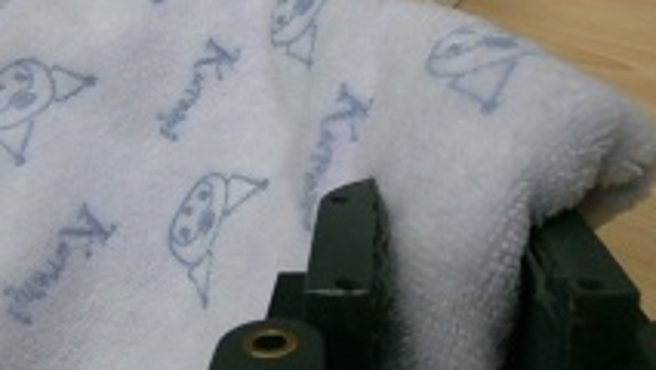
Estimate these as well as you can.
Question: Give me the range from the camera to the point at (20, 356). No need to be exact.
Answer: 13 centimeters

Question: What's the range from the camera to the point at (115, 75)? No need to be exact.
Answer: 16 centimeters

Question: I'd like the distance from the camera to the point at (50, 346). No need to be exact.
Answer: 13 centimeters

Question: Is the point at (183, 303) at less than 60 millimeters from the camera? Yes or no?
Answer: No

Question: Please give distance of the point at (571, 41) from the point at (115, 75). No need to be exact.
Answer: 28 centimeters

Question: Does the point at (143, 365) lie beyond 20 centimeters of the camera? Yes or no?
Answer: No

